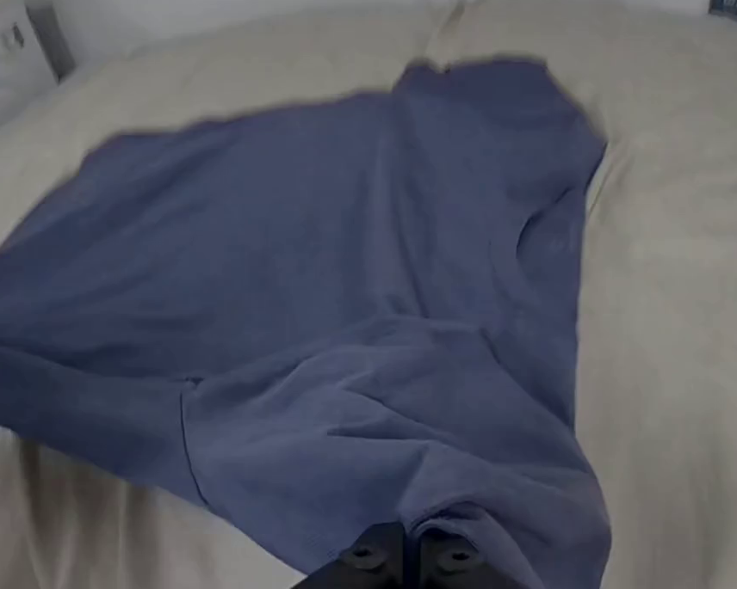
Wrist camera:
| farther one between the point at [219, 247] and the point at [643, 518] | The point at [219, 247] |
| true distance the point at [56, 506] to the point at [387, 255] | 0.277 m |
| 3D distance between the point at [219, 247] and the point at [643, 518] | 0.347 m |
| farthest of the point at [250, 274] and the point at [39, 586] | The point at [250, 274] |
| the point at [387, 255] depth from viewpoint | 0.323 m |
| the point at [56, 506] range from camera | 0.257 m |
